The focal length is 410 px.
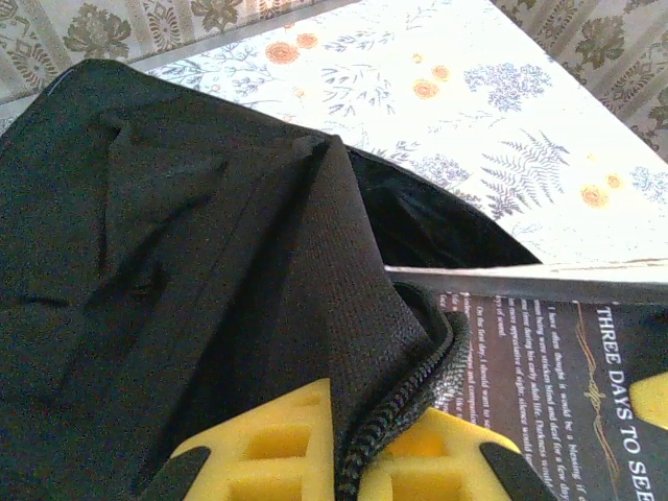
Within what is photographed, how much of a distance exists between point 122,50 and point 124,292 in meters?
0.317

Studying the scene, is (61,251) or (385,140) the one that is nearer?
(61,251)

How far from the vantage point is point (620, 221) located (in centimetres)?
46.3

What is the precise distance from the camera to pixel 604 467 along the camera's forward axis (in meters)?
0.176

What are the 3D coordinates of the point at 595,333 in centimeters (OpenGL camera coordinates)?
(12.8, -4.1, -20.0)

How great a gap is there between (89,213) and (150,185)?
0.179 ft

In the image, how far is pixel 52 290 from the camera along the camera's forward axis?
11.67 inches

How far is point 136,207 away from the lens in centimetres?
31.8

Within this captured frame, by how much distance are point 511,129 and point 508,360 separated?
14.95 inches

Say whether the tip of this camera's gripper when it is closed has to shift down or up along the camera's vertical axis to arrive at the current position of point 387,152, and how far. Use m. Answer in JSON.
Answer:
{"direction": "up", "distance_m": 0.144}

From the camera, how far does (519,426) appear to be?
19.3 centimetres

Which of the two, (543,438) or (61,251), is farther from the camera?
(61,251)

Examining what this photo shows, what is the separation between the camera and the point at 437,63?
529 mm

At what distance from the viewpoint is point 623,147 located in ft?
1.684

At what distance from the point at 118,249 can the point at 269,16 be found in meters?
0.397

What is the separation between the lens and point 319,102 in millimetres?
472

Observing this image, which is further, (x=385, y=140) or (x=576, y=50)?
(x=576, y=50)

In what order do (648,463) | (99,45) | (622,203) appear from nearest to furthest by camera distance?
(648,463) → (99,45) → (622,203)

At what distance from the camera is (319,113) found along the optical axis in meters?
0.465

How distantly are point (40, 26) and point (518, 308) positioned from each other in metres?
0.496

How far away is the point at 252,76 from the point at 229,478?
484 millimetres

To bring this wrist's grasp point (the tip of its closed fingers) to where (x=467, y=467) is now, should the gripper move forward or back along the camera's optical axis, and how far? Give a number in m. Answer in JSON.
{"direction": "back", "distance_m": 0.035}

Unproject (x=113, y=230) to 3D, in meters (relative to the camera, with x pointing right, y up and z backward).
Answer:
(-0.173, 0.016, -0.312)

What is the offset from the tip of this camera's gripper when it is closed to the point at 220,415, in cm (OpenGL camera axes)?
(-7.5, -6.9, -16.0)

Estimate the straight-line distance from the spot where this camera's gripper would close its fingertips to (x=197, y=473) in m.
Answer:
0.042

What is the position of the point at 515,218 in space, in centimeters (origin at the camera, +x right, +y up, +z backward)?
(19.4, 3.6, -44.3)

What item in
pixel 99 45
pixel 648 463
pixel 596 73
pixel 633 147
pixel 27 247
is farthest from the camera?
pixel 596 73
